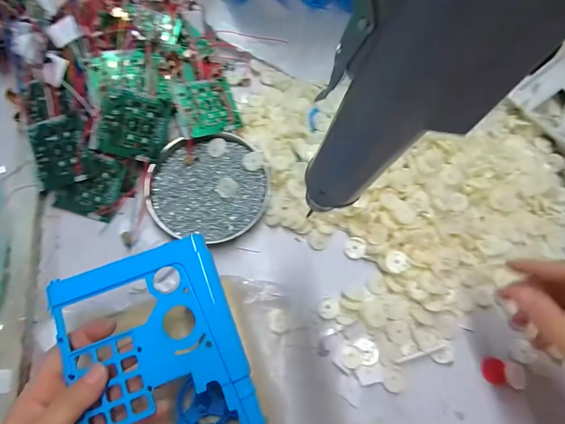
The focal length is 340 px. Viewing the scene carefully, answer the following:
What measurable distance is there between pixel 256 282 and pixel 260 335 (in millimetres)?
52

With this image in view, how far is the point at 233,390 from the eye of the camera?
256 mm

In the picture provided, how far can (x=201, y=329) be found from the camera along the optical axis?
0.871 feet

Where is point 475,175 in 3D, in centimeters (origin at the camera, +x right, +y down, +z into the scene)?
(21.9, -4.2, 40.7)

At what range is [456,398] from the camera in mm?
344

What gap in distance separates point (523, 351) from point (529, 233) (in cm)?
12.8

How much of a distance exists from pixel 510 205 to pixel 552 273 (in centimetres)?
15.0

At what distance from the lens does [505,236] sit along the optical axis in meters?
0.396

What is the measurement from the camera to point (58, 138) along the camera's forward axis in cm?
35.7

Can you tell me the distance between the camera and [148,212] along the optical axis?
37.2cm

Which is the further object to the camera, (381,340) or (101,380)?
(381,340)

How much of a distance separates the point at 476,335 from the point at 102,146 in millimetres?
445

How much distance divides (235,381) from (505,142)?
417 millimetres

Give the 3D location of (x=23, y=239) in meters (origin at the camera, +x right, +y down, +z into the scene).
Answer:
(-0.283, 0.030, 0.356)

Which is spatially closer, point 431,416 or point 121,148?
point 431,416

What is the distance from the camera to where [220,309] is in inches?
10.90

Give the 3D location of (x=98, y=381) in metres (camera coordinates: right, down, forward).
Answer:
(-0.133, 0.121, 0.240)

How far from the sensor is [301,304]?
370 mm

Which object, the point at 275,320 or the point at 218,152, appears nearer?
the point at 275,320

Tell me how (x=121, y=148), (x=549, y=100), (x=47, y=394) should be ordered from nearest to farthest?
1. (x=47, y=394)
2. (x=121, y=148)
3. (x=549, y=100)

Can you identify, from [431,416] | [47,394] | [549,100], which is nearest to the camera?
[47,394]

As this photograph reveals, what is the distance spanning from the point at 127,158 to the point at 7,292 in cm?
18.3

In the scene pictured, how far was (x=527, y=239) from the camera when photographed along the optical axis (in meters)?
0.403
